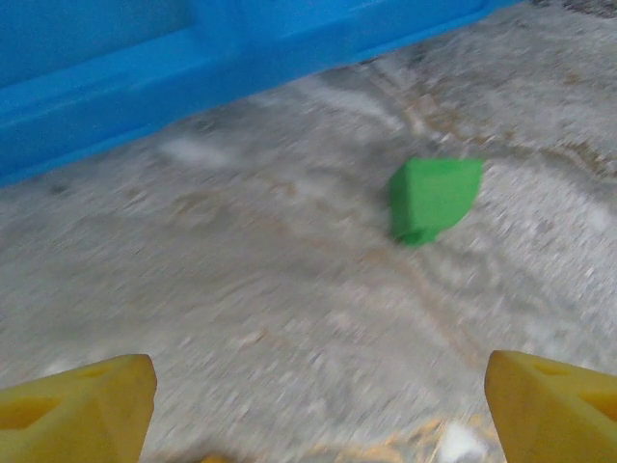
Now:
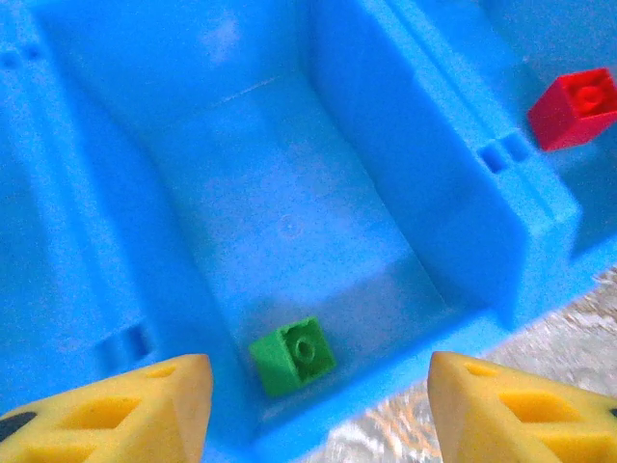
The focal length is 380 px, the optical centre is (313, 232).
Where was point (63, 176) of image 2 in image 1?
out of view
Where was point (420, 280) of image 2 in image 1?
out of view
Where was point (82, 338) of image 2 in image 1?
out of view
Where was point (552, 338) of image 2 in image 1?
[604, 43]
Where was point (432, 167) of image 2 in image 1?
out of view
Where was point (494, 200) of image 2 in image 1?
out of view
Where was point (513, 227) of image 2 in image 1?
out of view
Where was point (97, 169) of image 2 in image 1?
out of view
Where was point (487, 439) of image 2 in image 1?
on the gripper
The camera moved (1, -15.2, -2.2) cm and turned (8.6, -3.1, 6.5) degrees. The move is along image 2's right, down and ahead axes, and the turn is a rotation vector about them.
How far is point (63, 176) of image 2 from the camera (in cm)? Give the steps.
Match in image 1: out of view, so can't triangulate
Estimated depth ≈ 14.2 cm
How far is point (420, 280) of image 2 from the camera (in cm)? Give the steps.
Match in image 1: out of view, so can't triangulate
Estimated depth ≈ 23.4 cm
